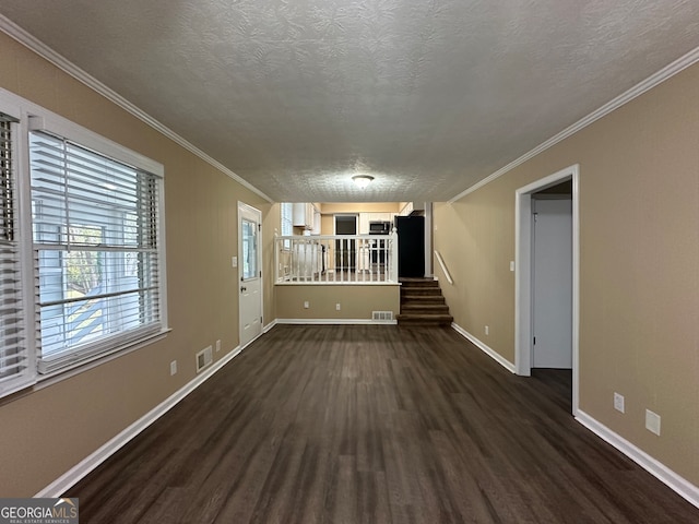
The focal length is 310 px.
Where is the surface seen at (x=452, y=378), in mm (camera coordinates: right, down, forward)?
(1131, 1275, 3443)

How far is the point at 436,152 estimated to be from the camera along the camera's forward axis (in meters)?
3.25

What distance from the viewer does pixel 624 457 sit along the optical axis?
2074mm

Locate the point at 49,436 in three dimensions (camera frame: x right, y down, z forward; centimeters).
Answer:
(-161, 93, 169)

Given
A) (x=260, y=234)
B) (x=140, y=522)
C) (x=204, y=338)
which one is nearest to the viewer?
(x=140, y=522)

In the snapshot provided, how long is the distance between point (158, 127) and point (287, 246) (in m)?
4.34

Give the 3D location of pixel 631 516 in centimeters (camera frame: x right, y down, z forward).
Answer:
(144, 130, 161)

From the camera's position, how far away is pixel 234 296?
4.22 m

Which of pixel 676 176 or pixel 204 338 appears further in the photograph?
pixel 204 338

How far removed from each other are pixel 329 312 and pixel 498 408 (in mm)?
3993

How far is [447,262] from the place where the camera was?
6461mm

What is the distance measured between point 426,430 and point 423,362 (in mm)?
1597

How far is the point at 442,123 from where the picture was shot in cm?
256

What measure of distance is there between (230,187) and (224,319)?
5.56 feet

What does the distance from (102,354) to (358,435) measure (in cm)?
183

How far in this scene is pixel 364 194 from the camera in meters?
5.35

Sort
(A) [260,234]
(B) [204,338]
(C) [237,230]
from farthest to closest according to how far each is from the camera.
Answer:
(A) [260,234] → (C) [237,230] → (B) [204,338]

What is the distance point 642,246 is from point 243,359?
13.4ft

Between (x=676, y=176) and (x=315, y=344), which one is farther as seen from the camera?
(x=315, y=344)

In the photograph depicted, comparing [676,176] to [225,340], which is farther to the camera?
[225,340]

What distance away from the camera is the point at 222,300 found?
3.82 m

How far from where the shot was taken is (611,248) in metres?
2.27

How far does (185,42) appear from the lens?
1.58 metres
